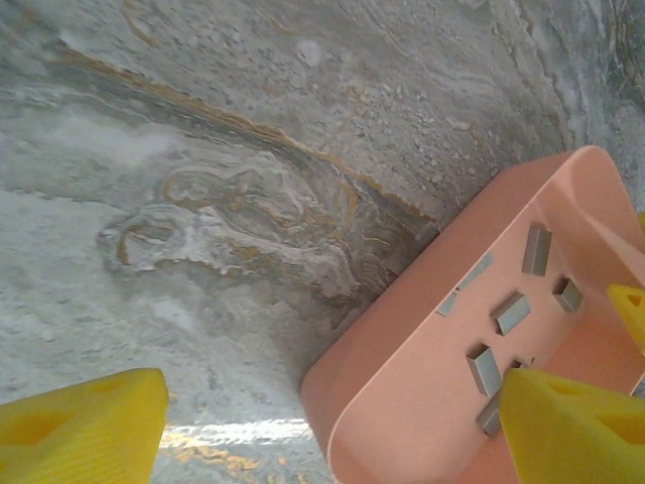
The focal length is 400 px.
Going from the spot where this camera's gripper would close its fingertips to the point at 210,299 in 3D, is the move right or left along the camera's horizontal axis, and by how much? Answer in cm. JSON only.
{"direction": "left", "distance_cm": 4.7}

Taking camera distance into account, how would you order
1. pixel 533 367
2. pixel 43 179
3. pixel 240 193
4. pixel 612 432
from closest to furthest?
pixel 612 432 → pixel 43 179 → pixel 240 193 → pixel 533 367

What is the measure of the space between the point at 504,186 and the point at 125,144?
164 millimetres

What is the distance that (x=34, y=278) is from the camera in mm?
129

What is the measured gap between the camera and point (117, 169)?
0.136 m

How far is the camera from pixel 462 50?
0.629ft

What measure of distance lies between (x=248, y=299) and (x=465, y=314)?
0.378 feet

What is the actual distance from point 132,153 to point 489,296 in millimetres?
183

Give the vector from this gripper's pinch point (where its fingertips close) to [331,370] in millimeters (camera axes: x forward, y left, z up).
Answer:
(62, 0, -15)

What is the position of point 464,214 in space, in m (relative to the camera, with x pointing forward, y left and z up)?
(0.193, -0.067, 0.014)

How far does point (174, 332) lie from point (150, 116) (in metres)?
0.079

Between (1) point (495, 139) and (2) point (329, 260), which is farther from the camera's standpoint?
(1) point (495, 139)

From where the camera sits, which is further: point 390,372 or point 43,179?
point 390,372

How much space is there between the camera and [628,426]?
0.225ft

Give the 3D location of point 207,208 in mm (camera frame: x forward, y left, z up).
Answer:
(149, 45, 13)

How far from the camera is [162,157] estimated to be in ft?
0.464

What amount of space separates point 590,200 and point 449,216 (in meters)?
0.070

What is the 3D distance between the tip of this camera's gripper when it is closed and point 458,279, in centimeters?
7.5

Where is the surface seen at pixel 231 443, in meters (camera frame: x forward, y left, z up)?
(0.162, 0.040, -0.083)

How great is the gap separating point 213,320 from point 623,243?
0.207 meters

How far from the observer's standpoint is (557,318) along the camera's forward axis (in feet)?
0.784

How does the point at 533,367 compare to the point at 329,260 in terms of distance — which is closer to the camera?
the point at 329,260

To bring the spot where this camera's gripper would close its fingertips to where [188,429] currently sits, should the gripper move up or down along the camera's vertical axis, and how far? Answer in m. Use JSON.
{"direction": "down", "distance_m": 0.038}

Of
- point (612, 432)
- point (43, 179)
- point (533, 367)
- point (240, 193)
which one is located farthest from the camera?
point (533, 367)

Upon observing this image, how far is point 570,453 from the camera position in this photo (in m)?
0.067

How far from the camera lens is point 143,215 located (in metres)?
0.140

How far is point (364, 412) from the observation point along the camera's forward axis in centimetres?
18.8
